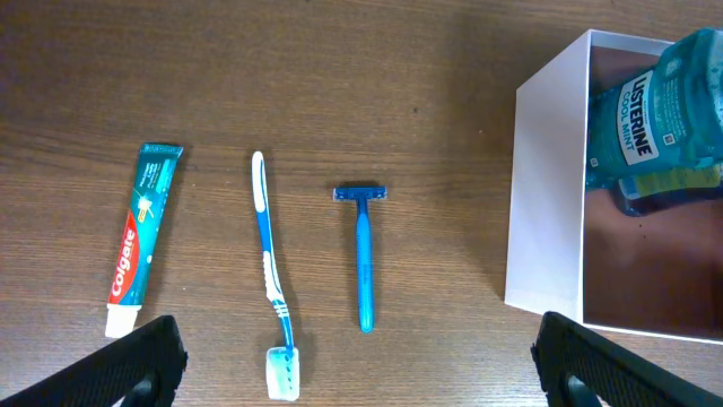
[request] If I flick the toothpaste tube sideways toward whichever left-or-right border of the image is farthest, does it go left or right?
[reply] right
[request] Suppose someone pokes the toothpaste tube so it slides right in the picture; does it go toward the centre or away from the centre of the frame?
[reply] toward the centre
